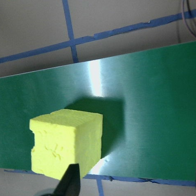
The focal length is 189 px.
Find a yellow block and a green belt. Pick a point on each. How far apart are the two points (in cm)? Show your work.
Yellow block: at (66, 145), depth ≈ 19.1 cm
Green belt: at (162, 110), depth ≈ 20.9 cm
Gap in the image plane ≈ 10.6 cm
Depth gap = 20.9 - 19.1 = 1.8 cm
Straight-line distance = √(gap in the image plane² + depth gap²) = √(10.6² + 1.8²) = 10.8 cm
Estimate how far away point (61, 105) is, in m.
0.256
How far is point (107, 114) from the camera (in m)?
0.234
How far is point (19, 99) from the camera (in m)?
0.281
